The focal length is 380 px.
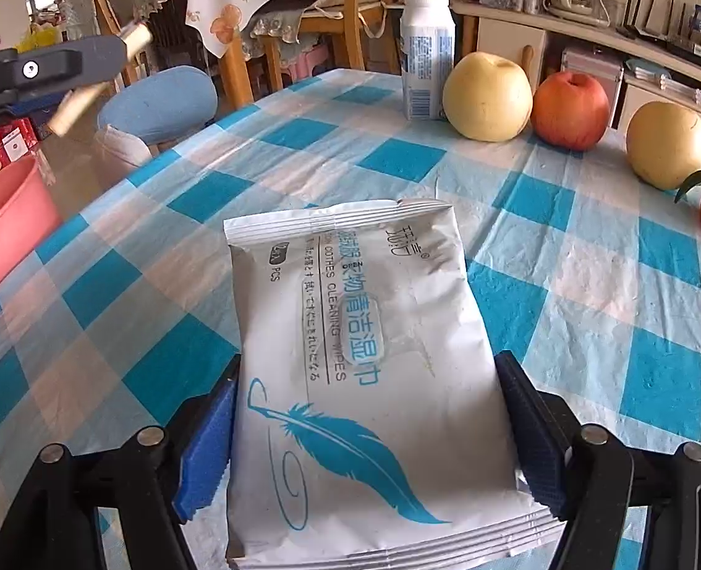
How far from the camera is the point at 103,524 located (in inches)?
4.77

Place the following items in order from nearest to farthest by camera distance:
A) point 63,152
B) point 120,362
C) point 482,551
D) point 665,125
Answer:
1. point 482,551
2. point 120,362
3. point 665,125
4. point 63,152

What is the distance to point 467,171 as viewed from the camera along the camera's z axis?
275 millimetres

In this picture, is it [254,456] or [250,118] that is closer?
[254,456]

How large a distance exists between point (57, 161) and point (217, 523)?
7.907 ft

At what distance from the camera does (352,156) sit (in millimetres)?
303

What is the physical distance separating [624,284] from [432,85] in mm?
243

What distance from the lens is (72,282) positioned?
0.231 metres

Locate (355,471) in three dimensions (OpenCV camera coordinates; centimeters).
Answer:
(0.1, 4.6, 8.6)

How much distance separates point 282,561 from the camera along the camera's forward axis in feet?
0.256

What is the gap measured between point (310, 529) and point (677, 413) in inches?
7.01

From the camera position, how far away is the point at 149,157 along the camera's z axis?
35.9 centimetres

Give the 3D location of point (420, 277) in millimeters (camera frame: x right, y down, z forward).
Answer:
(23, -2, 121)

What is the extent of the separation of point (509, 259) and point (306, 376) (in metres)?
0.154

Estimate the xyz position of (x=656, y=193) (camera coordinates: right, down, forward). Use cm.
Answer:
(26.1, -7.4, 24.0)

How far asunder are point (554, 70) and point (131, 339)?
142.3 cm

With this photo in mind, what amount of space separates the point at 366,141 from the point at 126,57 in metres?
0.239

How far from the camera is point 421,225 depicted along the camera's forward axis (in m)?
0.144

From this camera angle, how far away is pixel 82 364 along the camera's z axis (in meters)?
0.182

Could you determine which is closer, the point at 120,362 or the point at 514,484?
the point at 514,484

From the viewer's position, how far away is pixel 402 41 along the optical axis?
0.962ft

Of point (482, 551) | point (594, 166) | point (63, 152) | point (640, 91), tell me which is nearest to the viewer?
point (482, 551)

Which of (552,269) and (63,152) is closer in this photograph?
(552,269)
